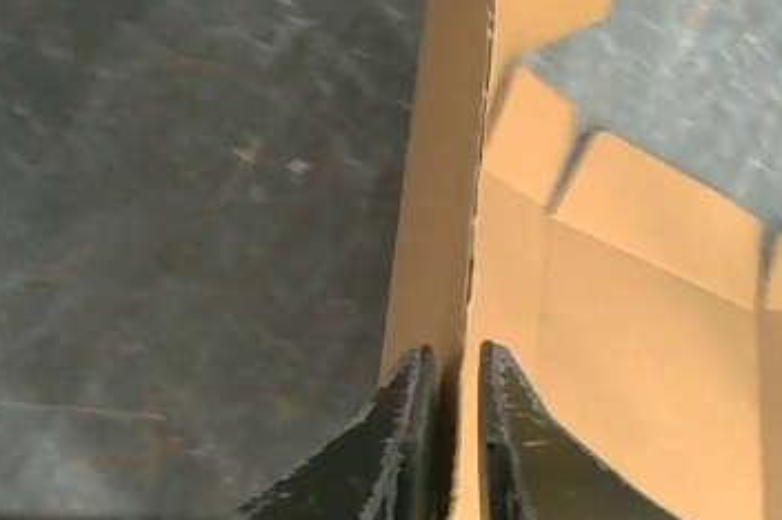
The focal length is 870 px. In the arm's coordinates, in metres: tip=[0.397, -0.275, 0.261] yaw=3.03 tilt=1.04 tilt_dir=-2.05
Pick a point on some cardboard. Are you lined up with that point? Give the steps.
Cardboard: at (700, 365)
Spot straight below the gripper: (150, 320)
Gap right in the image: about 0.306 m
Gap up in the image: about -0.031 m
Image right, in the arm's axes = (cos(yaw), sin(yaw)) = (cos(3.03), sin(3.03)) = (-0.994, 0.111)
Image up, in the arm's axes = (-sin(yaw), cos(yaw)) = (-0.111, -0.994)
Move = gap right * image right + gap up * image up = 0.306 * (-0.994, 0.111) + (-0.031) * (-0.111, -0.994) = (-0.301, 0.065) m
New position = tip + move = (0.397, -0.275) + (-0.301, 0.065) = (0.096, -0.210) m
Length of the move = sqrt((-0.301)^2 + 0.065^2) = 0.308 m
Lined up (within 0.02 m)? 0.308 >= 0.02, so no
